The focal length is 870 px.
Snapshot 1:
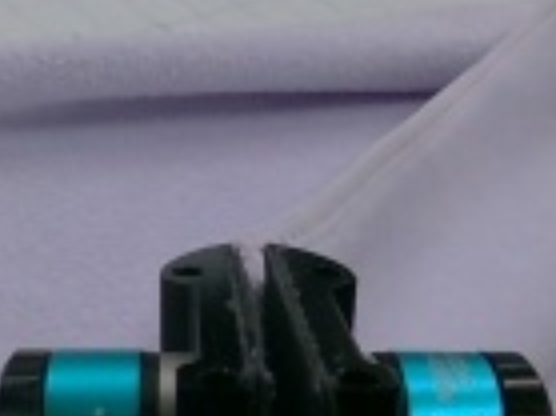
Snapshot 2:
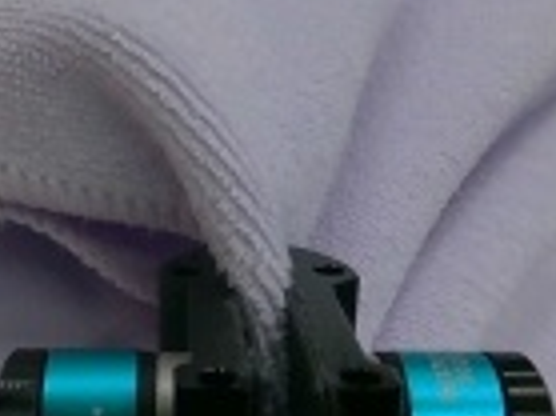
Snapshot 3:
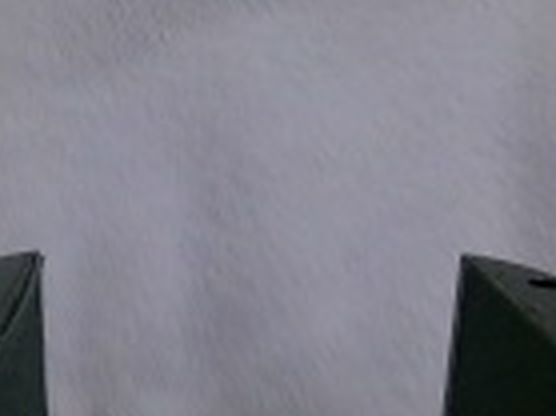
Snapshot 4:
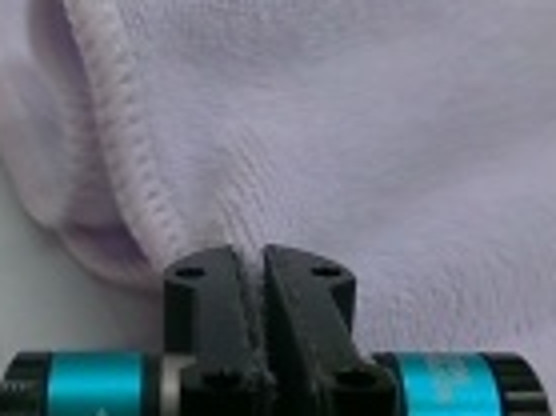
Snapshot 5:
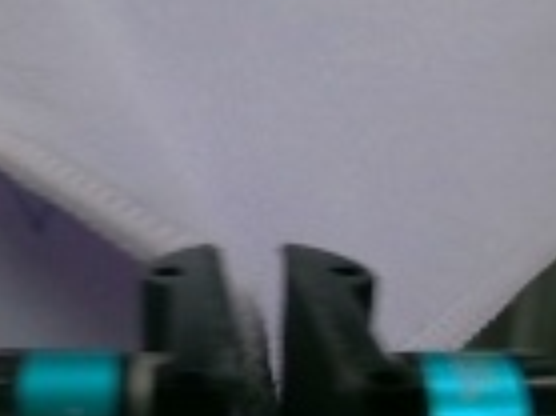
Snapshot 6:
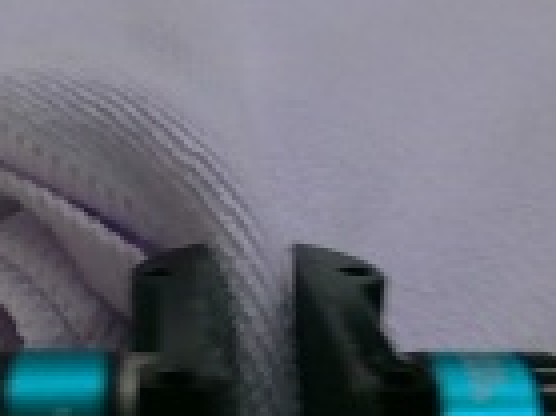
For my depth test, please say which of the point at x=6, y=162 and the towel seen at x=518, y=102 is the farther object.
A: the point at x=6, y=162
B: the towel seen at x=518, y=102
B: the towel seen at x=518, y=102
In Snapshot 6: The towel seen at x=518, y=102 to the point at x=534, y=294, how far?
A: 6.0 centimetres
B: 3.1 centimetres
A: 6.0 centimetres
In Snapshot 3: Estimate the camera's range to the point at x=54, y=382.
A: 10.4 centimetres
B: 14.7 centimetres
A: 10.4 centimetres
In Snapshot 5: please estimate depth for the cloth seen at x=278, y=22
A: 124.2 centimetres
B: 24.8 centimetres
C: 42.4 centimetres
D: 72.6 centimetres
B: 24.8 centimetres
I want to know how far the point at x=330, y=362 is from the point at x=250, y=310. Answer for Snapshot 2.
1.6 centimetres
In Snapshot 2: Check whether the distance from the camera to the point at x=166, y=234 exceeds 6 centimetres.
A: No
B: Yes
B: Yes
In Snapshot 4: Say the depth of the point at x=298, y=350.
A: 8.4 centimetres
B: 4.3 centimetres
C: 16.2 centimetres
A: 8.4 centimetres
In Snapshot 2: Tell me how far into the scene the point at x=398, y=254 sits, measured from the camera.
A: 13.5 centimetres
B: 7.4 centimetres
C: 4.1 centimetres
A: 13.5 centimetres
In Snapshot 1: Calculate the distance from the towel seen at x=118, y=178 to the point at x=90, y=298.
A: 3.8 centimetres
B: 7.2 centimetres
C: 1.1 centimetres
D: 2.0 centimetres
A: 3.8 centimetres
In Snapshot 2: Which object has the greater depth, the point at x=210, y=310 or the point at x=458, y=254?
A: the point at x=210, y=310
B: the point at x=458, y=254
B: the point at x=458, y=254
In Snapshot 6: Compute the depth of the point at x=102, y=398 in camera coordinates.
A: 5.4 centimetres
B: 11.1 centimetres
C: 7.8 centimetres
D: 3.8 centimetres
C: 7.8 centimetres
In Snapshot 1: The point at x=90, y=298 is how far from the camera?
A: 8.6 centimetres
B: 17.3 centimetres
B: 17.3 centimetres
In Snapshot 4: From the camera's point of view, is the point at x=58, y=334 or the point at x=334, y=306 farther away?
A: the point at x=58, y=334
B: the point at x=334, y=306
A: the point at x=58, y=334
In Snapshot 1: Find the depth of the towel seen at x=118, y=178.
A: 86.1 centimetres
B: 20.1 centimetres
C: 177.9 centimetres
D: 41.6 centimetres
B: 20.1 centimetres
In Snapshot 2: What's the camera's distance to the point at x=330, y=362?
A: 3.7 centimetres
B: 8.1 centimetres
B: 8.1 centimetres
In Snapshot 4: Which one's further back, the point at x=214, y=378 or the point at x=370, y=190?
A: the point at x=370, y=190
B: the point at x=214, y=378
A: the point at x=370, y=190
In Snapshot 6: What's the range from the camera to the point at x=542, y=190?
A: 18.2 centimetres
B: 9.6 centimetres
A: 18.2 centimetres
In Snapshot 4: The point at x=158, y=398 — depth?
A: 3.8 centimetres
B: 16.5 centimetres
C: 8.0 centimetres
C: 8.0 centimetres
